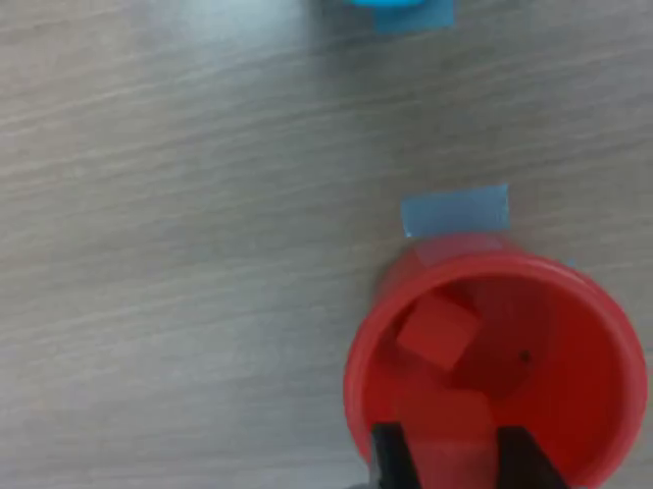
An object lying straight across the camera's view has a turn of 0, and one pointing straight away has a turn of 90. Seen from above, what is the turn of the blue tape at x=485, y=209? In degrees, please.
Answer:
7 deg
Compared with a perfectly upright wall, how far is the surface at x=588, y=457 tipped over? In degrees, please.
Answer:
10 deg
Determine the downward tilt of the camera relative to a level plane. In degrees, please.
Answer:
76 deg
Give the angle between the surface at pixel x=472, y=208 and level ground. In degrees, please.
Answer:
0 deg
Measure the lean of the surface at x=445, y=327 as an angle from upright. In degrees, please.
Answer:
88 deg
